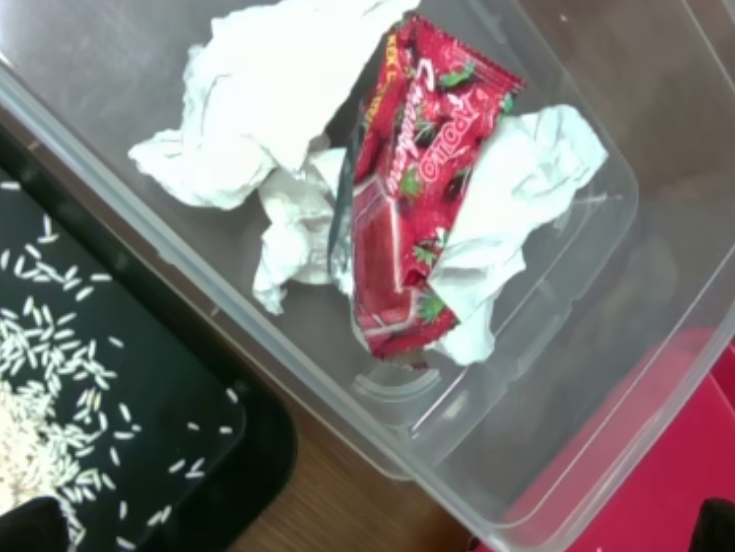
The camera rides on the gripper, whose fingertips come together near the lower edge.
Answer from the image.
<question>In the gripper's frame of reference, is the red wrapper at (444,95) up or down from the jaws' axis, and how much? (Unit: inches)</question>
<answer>up: 1.5 inches</answer>
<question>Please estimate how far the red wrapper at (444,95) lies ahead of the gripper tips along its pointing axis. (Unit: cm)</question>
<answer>18.1 centimeters</answer>
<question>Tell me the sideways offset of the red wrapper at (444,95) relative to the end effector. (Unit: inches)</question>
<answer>right: 0.9 inches</answer>
